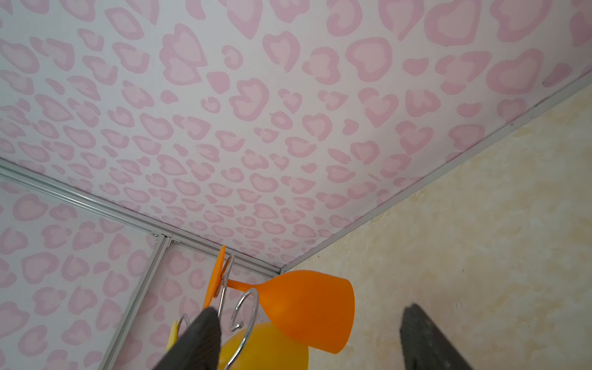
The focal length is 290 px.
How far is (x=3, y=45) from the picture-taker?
543 mm

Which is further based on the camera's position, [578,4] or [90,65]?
[90,65]

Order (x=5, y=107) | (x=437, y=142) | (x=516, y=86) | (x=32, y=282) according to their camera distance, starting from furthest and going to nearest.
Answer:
(x=32, y=282) > (x=5, y=107) > (x=437, y=142) > (x=516, y=86)

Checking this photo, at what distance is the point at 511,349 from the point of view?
0.351 meters

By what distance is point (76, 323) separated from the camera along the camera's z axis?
784mm

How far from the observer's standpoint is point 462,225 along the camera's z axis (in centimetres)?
46.4

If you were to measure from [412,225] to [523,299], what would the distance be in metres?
0.219

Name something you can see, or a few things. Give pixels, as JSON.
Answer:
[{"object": "back orange glass", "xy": [308, 309]}]

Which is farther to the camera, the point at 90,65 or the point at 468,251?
the point at 90,65

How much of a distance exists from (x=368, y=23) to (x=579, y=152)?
0.312 meters

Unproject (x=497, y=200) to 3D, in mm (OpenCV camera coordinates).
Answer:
(300, 21, 423)

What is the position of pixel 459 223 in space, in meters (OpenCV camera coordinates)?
(0.267, 0.058, 0.469)

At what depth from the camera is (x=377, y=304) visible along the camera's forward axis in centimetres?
56.9

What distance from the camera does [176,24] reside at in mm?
451

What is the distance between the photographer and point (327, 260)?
2.581 feet

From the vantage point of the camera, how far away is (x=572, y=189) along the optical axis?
0.344 meters

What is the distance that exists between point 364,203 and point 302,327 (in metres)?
0.409

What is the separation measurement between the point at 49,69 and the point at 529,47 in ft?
2.708
